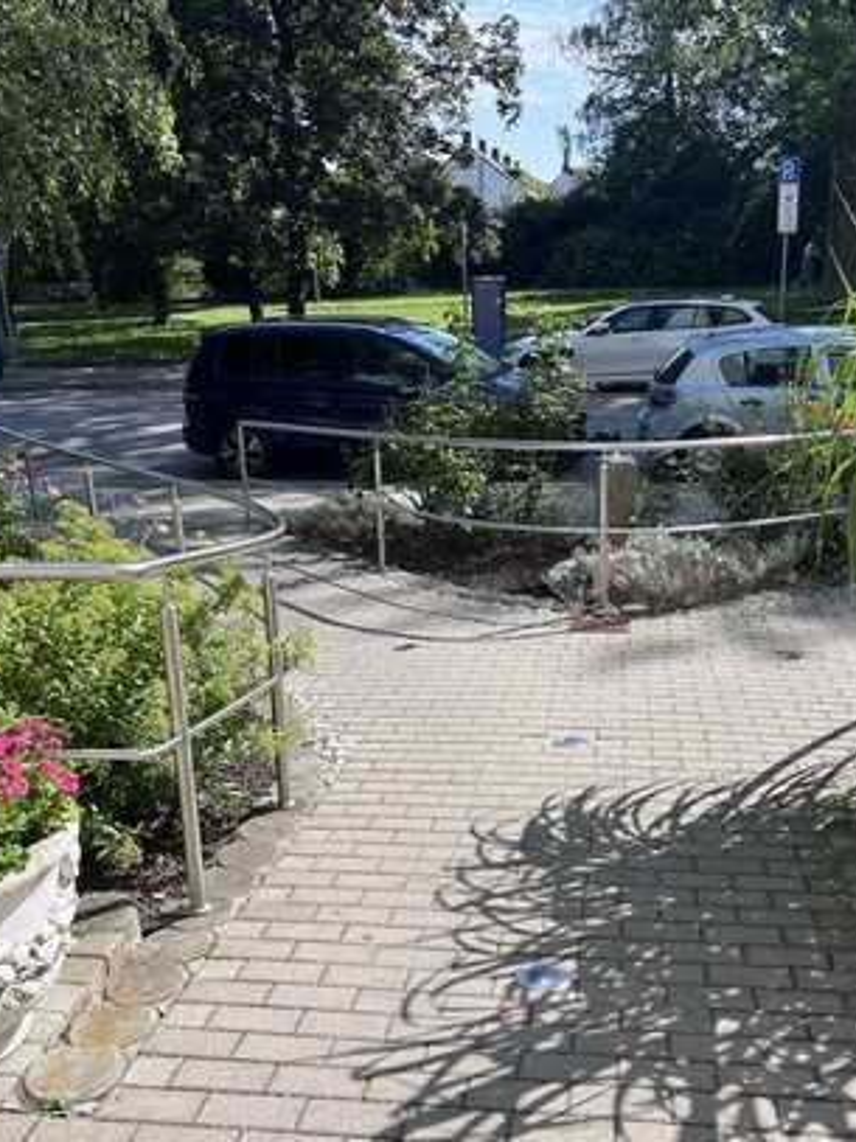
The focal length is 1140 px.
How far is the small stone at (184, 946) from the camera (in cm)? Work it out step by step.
Edges: (144, 943), (213, 943)
Physical size ≈ 20.3 cm
Apparent size = 213 - 144 = 69 px
Distance from the camera = focal length × physical size / apparent size = 1140 × 20.3 / 69 = 335.4 cm
